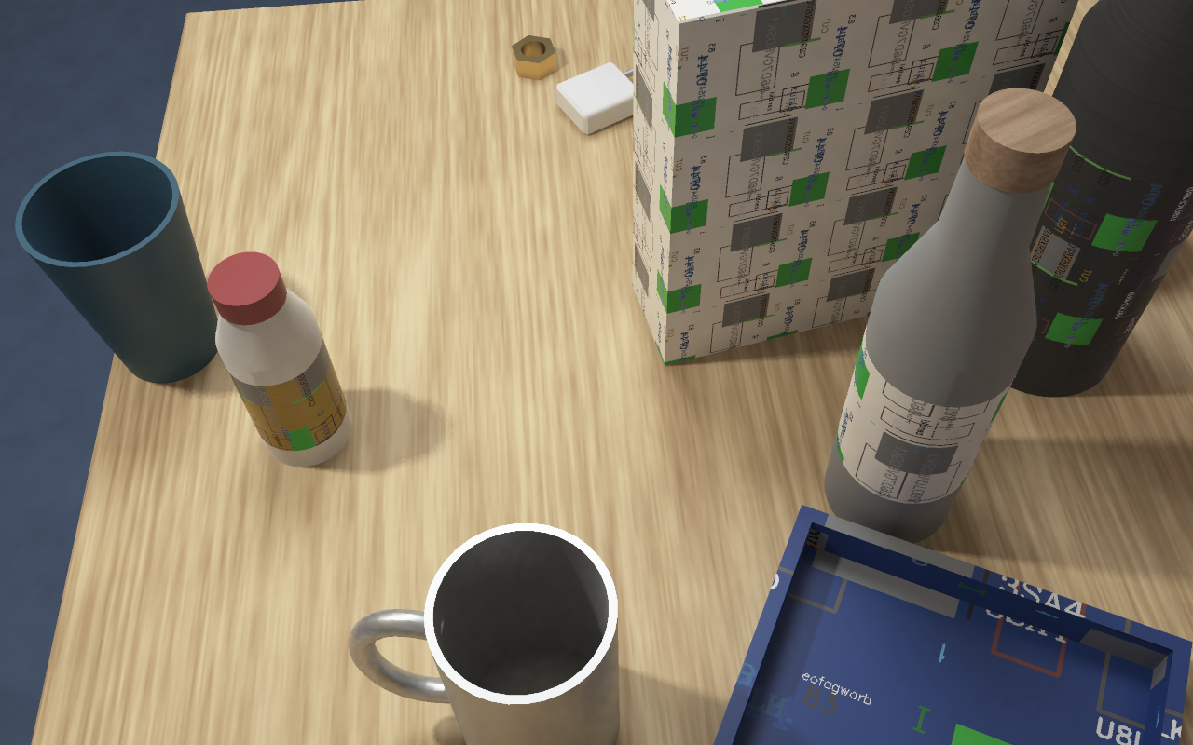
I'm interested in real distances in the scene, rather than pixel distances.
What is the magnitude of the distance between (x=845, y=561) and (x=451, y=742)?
19.3 cm

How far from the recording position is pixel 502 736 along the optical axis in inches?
15.39

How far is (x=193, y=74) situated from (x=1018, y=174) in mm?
565

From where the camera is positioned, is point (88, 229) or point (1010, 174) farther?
point (88, 229)

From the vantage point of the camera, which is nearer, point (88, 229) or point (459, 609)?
point (459, 609)

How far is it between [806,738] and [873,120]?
0.26 metres

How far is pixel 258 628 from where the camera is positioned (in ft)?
1.64

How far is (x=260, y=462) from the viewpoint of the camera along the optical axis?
1.812 feet

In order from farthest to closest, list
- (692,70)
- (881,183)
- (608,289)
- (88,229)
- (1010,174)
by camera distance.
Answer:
(608,289) > (88,229) > (881,183) > (692,70) > (1010,174)

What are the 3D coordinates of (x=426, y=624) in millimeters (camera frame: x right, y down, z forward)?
(-58, 86, 379)

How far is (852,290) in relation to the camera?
574mm

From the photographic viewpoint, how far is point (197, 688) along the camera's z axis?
48.5 cm

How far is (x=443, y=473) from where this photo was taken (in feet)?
1.79

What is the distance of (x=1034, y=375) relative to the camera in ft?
1.82

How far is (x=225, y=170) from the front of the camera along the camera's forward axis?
2.213ft

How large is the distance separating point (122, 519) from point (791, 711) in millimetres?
325

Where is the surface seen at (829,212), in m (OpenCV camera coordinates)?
(0.108, -0.075, 0.519)
